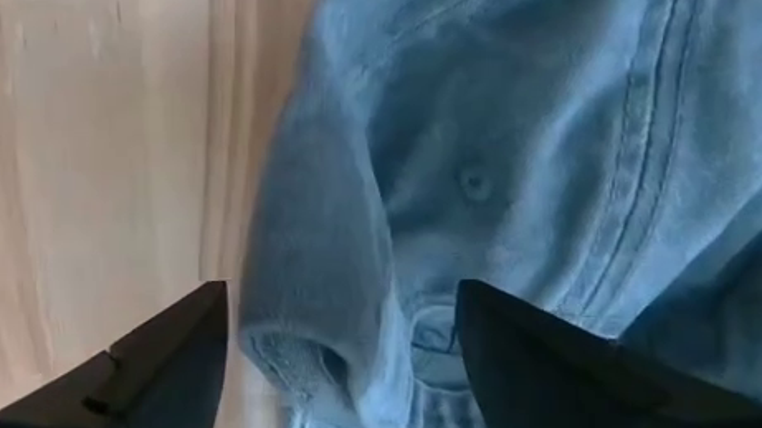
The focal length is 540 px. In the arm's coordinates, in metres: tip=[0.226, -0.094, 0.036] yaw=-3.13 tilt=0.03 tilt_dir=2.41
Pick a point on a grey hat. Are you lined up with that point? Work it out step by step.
Grey hat: pixel (546, 141)
Going straight down, the gripper lands at: (353, 303)
Gap right in the image ≈ 0.045 m
Gap up in the image ≈ 0.028 m
Image right, in the arm's axes = (cos(yaw), sin(yaw)) = (cos(-3.13), sin(-3.13)) = (-1.000, -0.012)
Image up, in the arm's axes = (-sin(yaw), cos(yaw)) = (0.012, -1.000)
Move = gap right × image right + gap up × image up = 0.045 × (-1.000, -0.012) + 0.028 × (0.012, -1.000) = (-0.045, -0.029) m
New position = tip + move = (0.226, -0.094) + (-0.045, -0.029) = (0.181, -0.123) m
Distance to move = √((-0.045)² + (-0.029)²) = 0.054 m
Lined up (within 0.02 m)? 0.054 ≥ 0.02, so no
